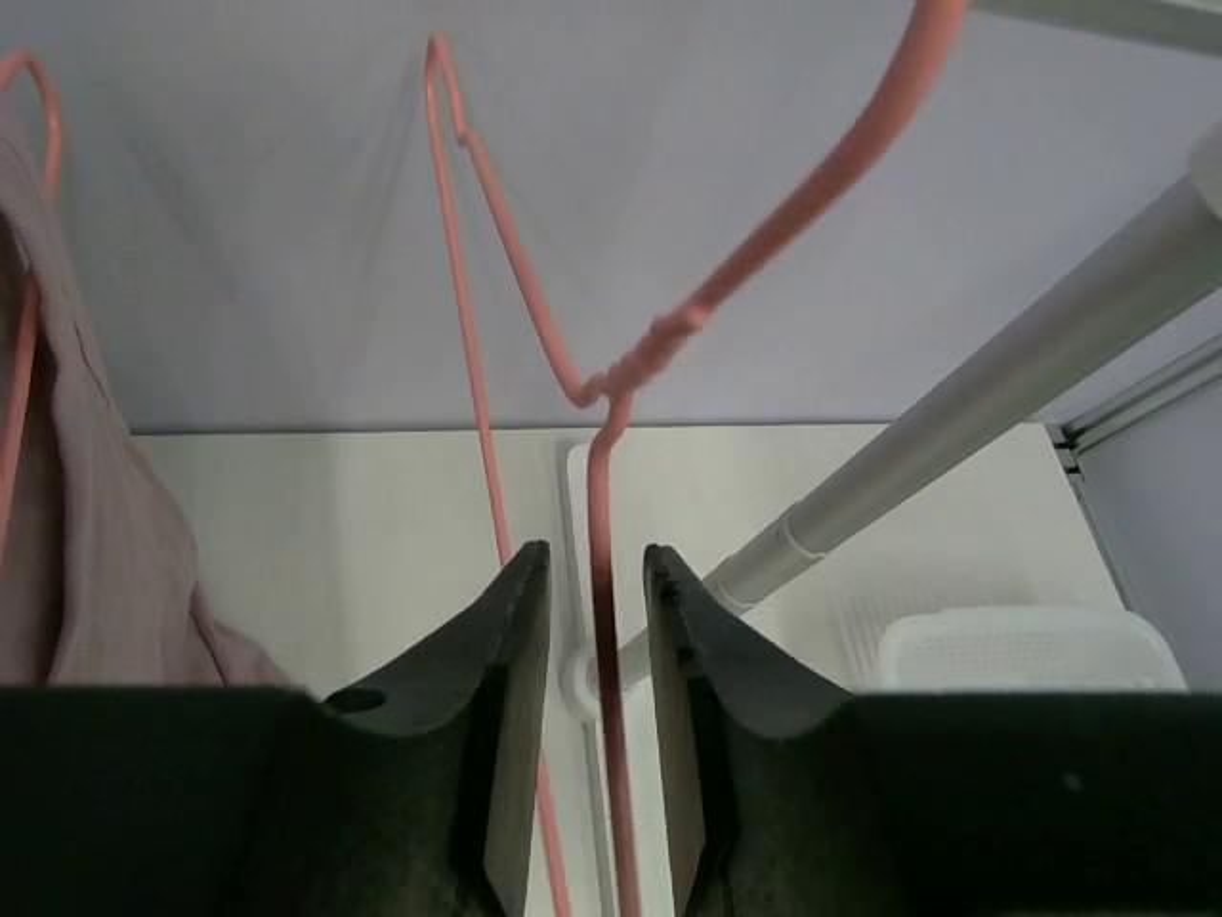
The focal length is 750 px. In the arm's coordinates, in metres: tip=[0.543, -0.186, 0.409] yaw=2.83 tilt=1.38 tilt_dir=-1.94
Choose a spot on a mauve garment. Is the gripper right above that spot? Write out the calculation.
Mauve garment: at (100, 577)
Going straight down, the gripper lands at: (432, 774)
Gap right in the picture ≈ -0.140 m
Gap up in the picture ≈ 0.035 m
Picture right, in the arm's axes = (cos(yaw), sin(yaw)) = (cos(2.83), sin(2.83)) = (-0.952, 0.307)
Picture up, in the arm's axes = (-sin(yaw), cos(yaw)) = (-0.307, -0.952)
Move = gap right × picture right + gap up × picture up = -0.140 × (-0.952, 0.307) + 0.035 × (-0.307, -0.952) = (0.123, -0.076) m
Target = tip + move = (0.543, -0.186) + (0.123, -0.076) = (0.666, -0.262) m
Distance to move = √(0.123² + (-0.076)²) = 0.145 m
Lined up (within 0.02 m)? 0.145 ≥ 0.02, so no
